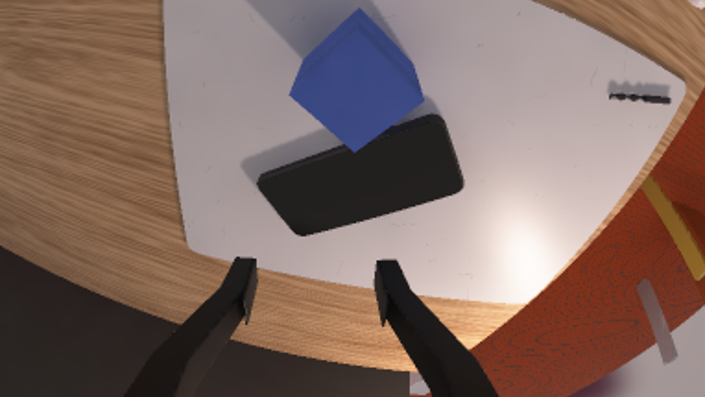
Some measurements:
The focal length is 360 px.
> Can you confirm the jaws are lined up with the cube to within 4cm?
No
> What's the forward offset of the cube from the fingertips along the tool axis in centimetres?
2.9
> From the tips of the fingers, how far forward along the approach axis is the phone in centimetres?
9.6
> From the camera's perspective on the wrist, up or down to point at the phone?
up
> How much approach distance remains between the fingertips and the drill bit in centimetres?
4.8
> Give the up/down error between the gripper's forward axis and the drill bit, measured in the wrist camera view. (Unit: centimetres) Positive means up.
9.1
